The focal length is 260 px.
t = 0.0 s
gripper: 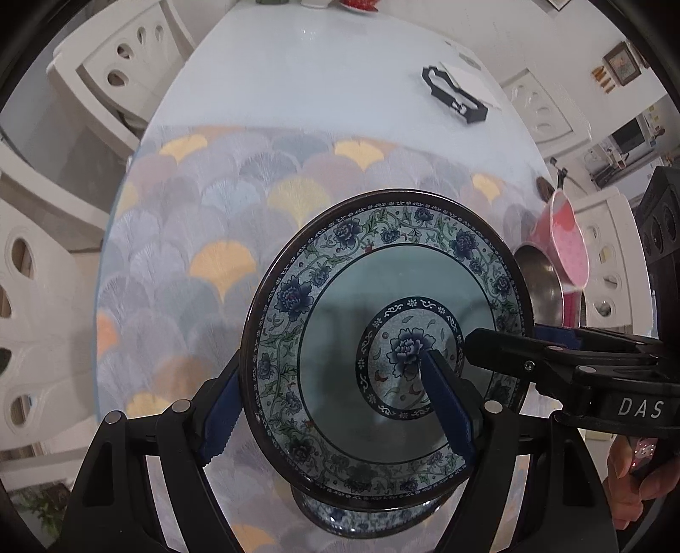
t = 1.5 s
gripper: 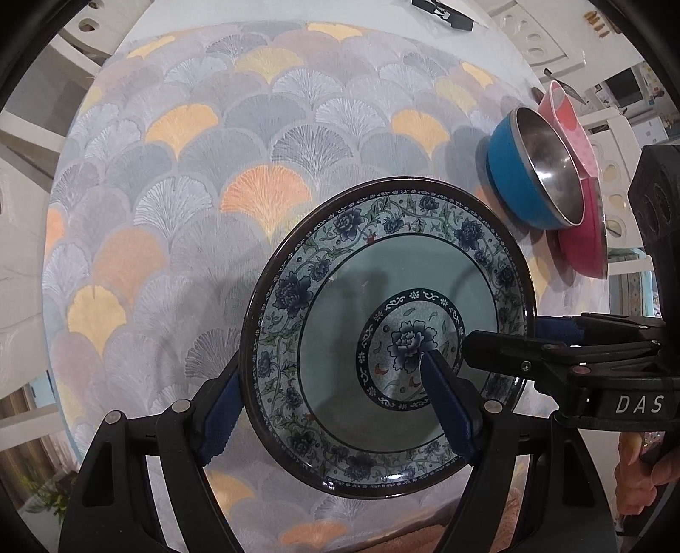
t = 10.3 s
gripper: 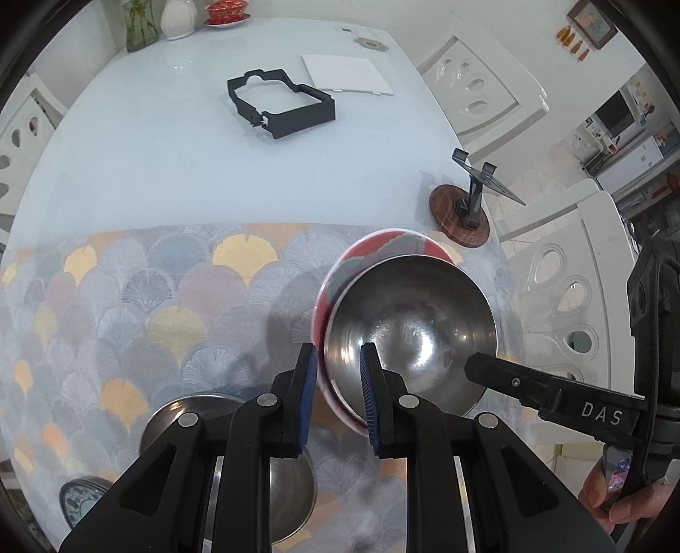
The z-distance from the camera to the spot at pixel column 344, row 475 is 18cm.
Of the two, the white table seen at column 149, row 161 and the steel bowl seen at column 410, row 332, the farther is the white table.
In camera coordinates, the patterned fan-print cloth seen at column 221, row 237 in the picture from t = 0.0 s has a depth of 20cm.
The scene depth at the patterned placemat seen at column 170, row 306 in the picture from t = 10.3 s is 18cm.
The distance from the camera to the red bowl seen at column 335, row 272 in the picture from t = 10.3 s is 15cm.
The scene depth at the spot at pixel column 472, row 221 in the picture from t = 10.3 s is 26cm.
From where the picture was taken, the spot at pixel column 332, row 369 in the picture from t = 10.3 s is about 14cm away.
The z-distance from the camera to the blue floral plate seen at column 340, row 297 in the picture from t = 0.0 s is 12cm.
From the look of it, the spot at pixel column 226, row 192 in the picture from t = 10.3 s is 23cm from the camera.
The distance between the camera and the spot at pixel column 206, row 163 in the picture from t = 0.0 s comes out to 21cm.
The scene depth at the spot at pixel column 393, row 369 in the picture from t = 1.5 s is 12cm.
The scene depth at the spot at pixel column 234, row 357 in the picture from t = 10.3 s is 19cm.
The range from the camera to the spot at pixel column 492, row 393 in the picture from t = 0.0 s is 12cm.
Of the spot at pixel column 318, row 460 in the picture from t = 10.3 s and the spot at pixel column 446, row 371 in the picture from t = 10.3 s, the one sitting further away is the spot at pixel column 318, row 460 in the picture from t = 10.3 s.
